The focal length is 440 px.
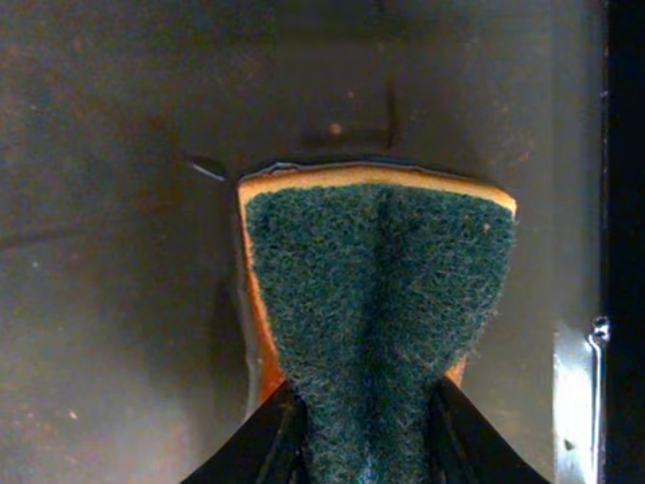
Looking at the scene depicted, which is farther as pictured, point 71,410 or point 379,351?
point 71,410

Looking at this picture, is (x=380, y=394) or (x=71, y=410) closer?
(x=380, y=394)

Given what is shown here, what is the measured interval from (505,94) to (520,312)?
53 mm

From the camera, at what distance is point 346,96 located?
0.098m

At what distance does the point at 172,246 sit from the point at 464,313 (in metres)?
0.066

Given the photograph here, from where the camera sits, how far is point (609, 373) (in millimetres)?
106

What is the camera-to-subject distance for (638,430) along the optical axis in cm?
9.9

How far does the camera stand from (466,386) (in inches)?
4.28

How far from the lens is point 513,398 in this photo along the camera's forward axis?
0.109 m

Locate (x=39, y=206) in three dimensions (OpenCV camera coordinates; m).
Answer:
(-0.062, -0.008, 0.102)

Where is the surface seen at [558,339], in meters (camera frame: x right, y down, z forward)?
(0.061, 0.025, 0.107)

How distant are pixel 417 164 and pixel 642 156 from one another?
0.050 m

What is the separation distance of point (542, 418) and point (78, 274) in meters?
0.120

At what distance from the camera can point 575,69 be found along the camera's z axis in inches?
3.80

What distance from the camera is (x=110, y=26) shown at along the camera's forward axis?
9.6 cm

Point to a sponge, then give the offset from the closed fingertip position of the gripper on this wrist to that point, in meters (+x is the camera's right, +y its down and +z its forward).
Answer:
(378, 296), offset (0.002, -0.023, -0.009)

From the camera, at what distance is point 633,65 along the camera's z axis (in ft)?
0.293
